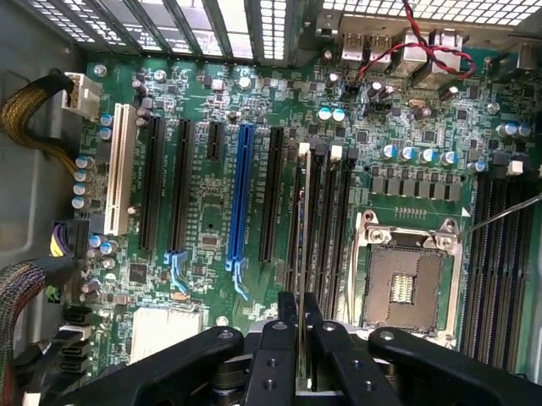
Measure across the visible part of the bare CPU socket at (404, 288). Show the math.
Physical size ~ 4.9 cm
Endpoints: (365, 285), (437, 292)
Size in the image = sqrt((437 - 365)**2 + (292 - 285)**2) = 72 px
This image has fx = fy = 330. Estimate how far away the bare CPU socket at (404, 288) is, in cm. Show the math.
Distance from the camera = focal length * physical size / size in the image = 330 * 4.9 / 72 = 22.5 cm
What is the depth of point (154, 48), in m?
0.22
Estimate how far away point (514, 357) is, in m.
0.23
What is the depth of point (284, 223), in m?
0.23
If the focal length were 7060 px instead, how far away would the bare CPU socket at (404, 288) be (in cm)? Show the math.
Distance from the camera = focal length * physical size / size in the image = 7060 * 4.9 / 72 = 480.5 cm
